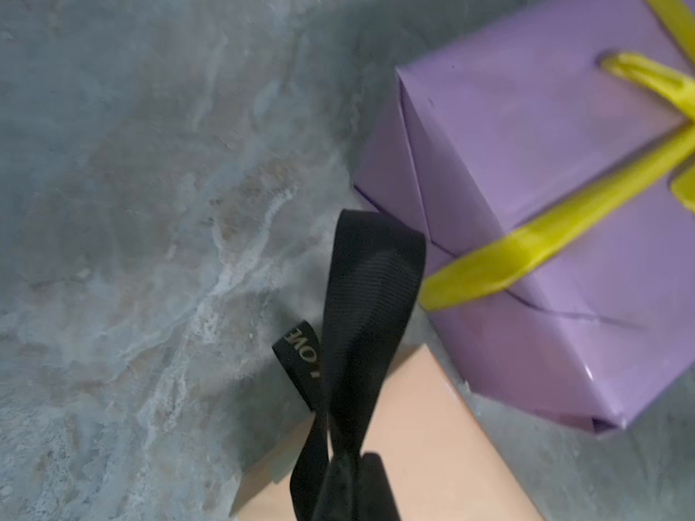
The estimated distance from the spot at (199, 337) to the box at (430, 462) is 0.159 meters.
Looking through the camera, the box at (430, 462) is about 0.196 meters away.
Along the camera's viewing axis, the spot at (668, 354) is 0.147 meters out.
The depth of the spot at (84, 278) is 0.239 meters.
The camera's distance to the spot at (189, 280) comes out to 0.248 meters.
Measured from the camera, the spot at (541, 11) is 0.166 meters away.
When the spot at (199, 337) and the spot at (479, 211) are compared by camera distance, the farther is the spot at (199, 337).
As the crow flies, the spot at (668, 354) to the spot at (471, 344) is 0.090 meters.
